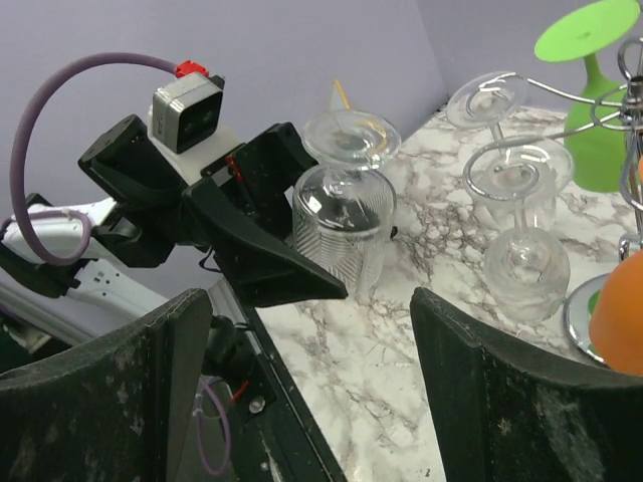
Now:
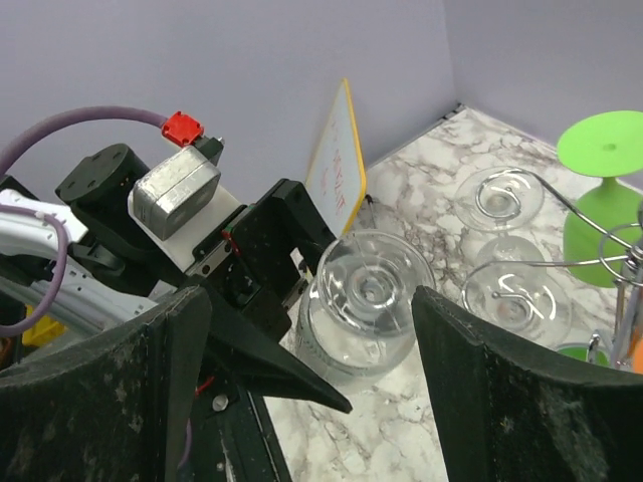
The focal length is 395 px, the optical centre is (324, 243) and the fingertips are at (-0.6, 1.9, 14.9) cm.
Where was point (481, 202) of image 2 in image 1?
[471, 107]
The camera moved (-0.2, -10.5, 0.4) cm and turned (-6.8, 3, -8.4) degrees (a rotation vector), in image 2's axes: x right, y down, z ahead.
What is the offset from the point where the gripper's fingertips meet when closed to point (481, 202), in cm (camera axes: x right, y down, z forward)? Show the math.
Same point in image 1: (471, 107)
Lens distortion: small
Without the rotation = (471, 107) rotated by (6.8, -3, 8.4) degrees = (476, 78)
Shift in y = 78 - 202 = -124 px
Pixels from centre = 78 - 243 = -165 px
Depth = (focal length × move down - pixels from centre × move ahead) / shift = (395 × (-10.5) - (-165) × 0.4) / (-124) = (-4147.5 - (-66)) / (-124) = -4081.5 / (-124) = 32.9 cm
Right of the camera = (x - centre x) × depth / focal length = (481 - 324) × 32.9 / 395 = 13.1 cm
Down from the camera = (y - centre y) × depth / focal length = (202 - 243) × 32.9 / 395 = -3.4 cm
From the fingertips = (right, down, depth) - fingertips = (13.1, -3.4, 32.9) - (-0.6, 1.9, 14.9) = (13.7, -5.3, 18.0) cm
Would the fingertips close on that exact spot? no
